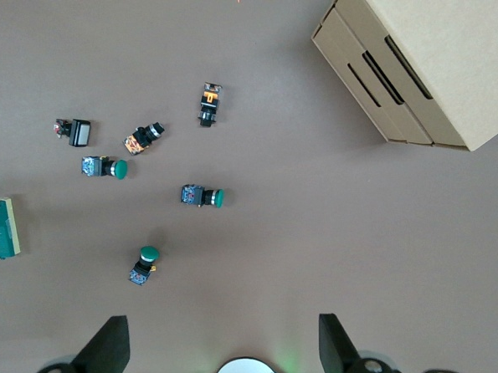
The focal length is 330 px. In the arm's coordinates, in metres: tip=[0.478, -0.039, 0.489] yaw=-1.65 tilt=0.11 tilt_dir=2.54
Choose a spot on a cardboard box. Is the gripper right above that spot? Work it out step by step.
Cardboard box: pixel (424, 66)
Going straight down, the gripper lands at: (251, 179)
Error right in the image ≈ 0.200 m
Error up in the image ≈ 0.163 m
Image right, in the arm's axes = (cos(yaw), sin(yaw)) = (cos(-1.65), sin(-1.65)) = (-0.079, -0.997)
Image up, in the arm's axes = (-sin(yaw), cos(yaw)) = (0.997, -0.079)
Move = error right × image right + error up × image up = 0.200 × (-0.079, -0.997) + 0.163 × (0.997, -0.079) = (0.147, -0.212) m
Target = tip + move = (0.478, -0.039) + (0.147, -0.212) = (0.625, -0.251) m
Distance to move = √(0.147² + (-0.212)²) = 0.258 m
Lined up (within 0.02 m)? 0.258 ≥ 0.02, so no
